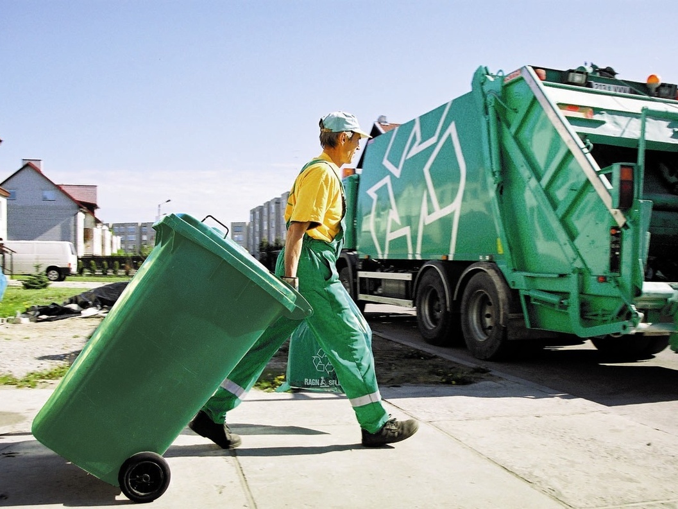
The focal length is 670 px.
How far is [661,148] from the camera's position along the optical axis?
6.34 metres

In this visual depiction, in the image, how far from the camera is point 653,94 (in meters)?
7.18

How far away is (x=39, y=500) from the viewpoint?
278 cm

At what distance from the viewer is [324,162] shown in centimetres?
358

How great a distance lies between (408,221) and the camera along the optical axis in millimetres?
8938

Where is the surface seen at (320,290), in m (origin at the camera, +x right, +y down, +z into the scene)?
(-0.10, 0.19, 3.52)

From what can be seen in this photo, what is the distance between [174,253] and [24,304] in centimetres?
1190

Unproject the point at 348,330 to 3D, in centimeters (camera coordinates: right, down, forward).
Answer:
(5, 40, 352)

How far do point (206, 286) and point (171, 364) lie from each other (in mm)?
348

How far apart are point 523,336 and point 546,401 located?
1638 mm

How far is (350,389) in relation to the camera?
354 cm

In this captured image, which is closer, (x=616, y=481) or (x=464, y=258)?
(x=616, y=481)

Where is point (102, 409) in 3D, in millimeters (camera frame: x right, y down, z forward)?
(-962, 629, 2705)

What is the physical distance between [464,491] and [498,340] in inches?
150

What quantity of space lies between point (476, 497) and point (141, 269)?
181 centimetres

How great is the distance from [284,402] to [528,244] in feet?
9.88

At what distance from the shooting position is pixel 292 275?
3.41 meters

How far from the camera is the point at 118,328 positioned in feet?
8.90

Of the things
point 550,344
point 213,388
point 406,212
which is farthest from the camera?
point 406,212

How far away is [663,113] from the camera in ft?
19.9

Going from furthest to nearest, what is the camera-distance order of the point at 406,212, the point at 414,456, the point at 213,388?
the point at 406,212 > the point at 414,456 > the point at 213,388

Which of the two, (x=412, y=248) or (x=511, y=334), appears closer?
(x=511, y=334)
